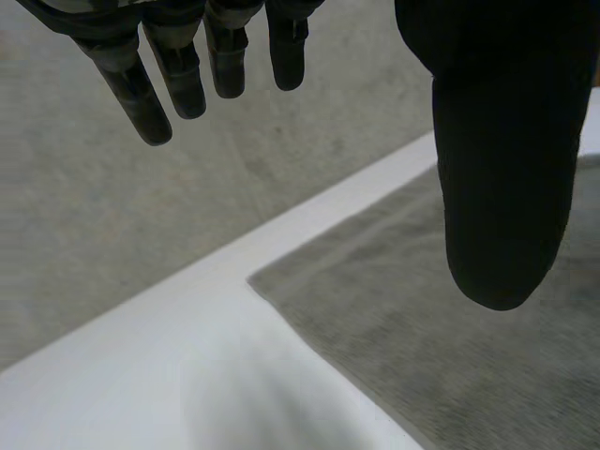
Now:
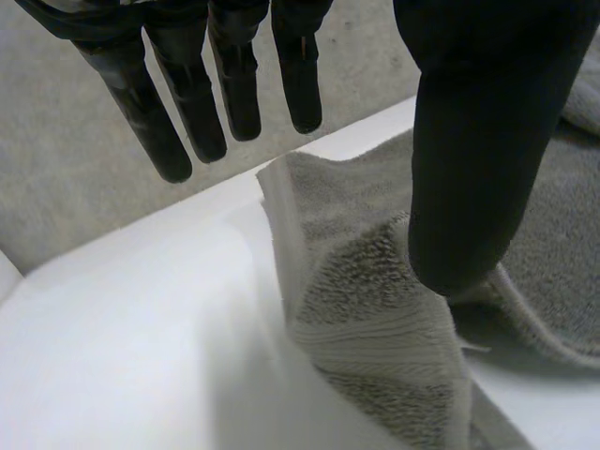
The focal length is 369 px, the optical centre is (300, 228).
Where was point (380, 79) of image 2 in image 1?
[324, 160]
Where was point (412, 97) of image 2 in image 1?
[355, 173]
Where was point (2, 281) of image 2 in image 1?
out of view
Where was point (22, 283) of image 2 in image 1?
out of view
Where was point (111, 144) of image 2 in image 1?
[56, 248]
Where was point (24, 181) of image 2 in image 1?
out of view
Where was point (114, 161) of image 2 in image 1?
[60, 264]
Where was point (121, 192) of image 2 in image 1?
[68, 296]
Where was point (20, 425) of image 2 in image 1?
out of view
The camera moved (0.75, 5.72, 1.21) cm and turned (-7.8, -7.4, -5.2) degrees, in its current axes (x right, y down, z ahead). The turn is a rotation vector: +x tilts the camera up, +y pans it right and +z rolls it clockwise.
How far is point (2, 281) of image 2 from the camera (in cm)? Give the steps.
Same point in image 1: out of view, so can't triangulate
Depth by eye ≈ 56.4 cm
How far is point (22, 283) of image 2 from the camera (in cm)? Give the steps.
Same point in image 1: out of view, so can't triangulate
Depth by eye ≈ 58.8 cm
